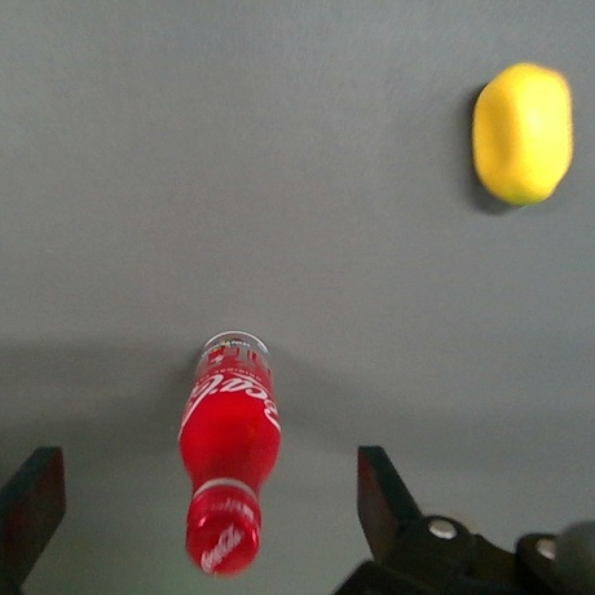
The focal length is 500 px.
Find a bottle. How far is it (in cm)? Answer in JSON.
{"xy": [230, 452], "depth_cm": 19.7}
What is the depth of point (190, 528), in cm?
16.5
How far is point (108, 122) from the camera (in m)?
0.322
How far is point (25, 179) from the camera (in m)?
0.328
